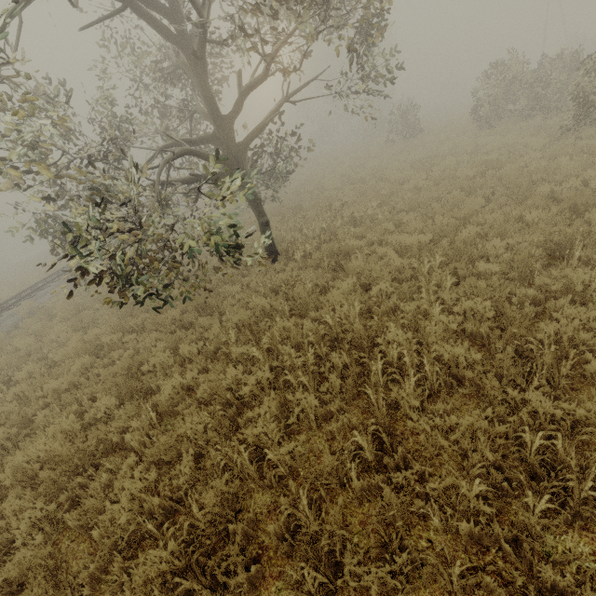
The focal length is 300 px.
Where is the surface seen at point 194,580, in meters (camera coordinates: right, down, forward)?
(-0.99, 2.70, 2.84)

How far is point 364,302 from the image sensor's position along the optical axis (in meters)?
6.23

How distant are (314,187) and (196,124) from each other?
7.83 m

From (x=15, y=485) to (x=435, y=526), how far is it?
6.33 meters

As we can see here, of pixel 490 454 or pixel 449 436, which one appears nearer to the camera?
pixel 490 454

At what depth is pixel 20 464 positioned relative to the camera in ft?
16.6

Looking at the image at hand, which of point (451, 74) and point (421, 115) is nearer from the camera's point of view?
point (421, 115)

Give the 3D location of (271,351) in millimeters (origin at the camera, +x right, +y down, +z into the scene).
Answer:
(-572, 1153, 6418)

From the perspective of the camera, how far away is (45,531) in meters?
4.20

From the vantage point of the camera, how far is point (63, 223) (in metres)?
4.01

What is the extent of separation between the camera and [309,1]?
5.64 m

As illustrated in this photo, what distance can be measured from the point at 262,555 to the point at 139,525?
5.54 ft

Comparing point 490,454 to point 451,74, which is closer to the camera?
point 490,454

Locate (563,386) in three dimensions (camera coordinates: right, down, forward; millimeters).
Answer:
(3273, 1083, 3668)

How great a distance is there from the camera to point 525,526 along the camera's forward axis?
2.71m

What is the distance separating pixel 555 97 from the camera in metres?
14.6

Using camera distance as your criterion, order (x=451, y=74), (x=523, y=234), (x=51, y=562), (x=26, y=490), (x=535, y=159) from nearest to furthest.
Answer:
(x=51, y=562)
(x=26, y=490)
(x=523, y=234)
(x=535, y=159)
(x=451, y=74)

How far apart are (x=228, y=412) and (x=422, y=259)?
16.3 ft

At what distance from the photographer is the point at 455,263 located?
20.1ft

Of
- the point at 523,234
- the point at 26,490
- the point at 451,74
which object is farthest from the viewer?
the point at 451,74

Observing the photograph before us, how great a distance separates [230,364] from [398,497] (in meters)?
3.41

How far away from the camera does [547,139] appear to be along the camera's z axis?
444 inches
